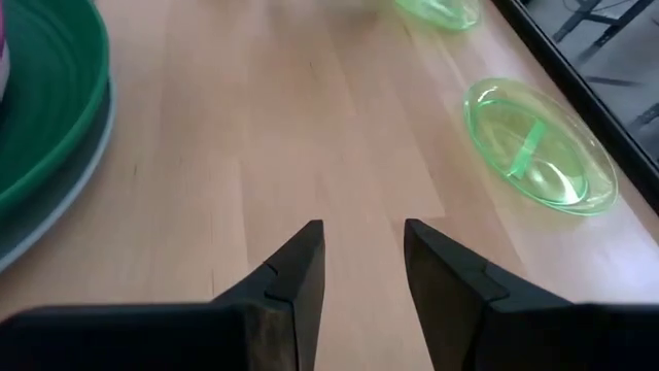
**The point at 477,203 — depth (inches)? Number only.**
10.1

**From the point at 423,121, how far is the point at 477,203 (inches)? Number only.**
3.3

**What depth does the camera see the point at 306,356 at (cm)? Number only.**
7.4

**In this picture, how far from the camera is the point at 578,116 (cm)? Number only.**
37.9

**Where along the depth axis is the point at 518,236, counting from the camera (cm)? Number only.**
24.9

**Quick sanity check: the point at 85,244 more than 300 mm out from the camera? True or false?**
False.

